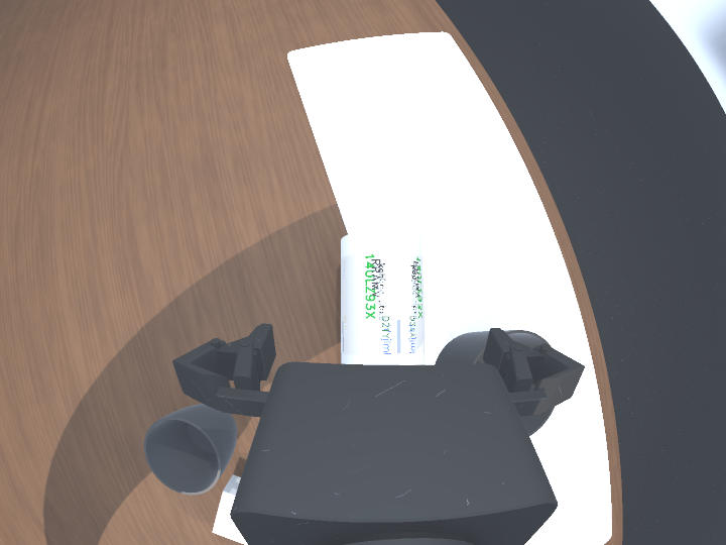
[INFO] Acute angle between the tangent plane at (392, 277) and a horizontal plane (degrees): 4
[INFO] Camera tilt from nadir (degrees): 11
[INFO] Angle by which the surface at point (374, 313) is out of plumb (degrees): 70
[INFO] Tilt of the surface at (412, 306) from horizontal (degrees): 33
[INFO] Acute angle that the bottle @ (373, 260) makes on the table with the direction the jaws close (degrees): 88
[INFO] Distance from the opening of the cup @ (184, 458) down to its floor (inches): 2.5
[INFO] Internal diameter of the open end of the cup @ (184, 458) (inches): 2.1
